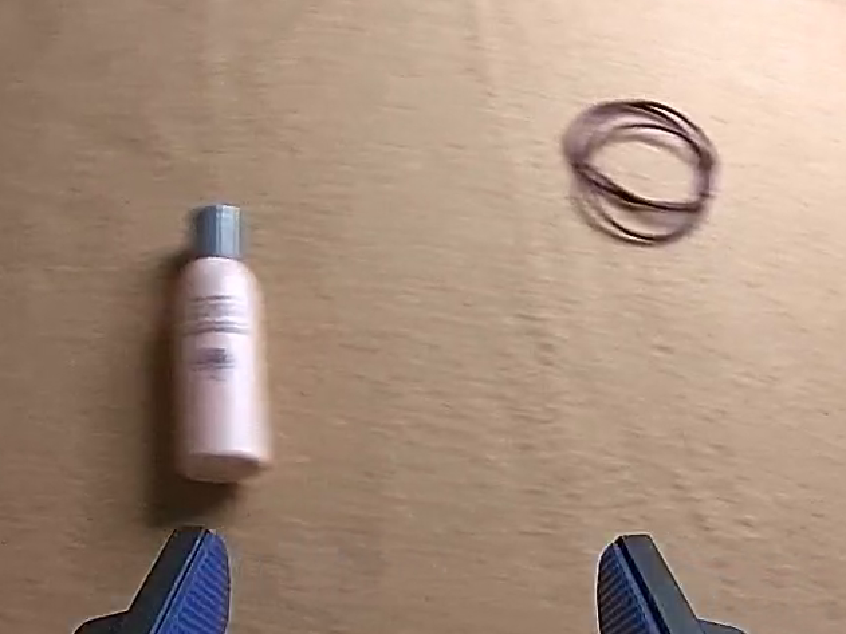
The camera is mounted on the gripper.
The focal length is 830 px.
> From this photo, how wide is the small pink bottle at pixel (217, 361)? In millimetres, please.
About 26 mm
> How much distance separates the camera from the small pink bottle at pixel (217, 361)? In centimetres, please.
About 21.8 cm
